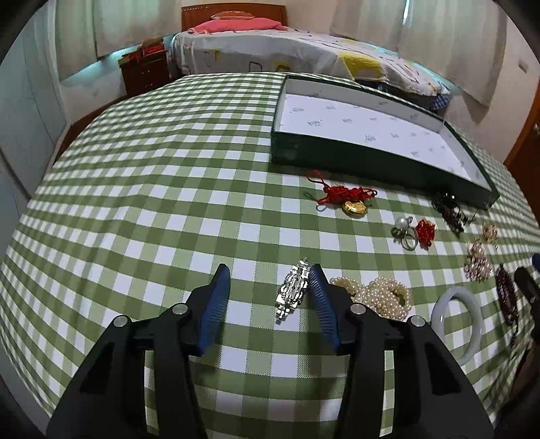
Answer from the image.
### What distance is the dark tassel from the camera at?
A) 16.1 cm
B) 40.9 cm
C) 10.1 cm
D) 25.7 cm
A)

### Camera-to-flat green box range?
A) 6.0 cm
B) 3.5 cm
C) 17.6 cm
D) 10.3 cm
C)

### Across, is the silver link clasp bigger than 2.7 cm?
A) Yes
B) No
B)

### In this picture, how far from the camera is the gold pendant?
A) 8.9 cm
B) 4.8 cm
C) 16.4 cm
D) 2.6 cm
C)

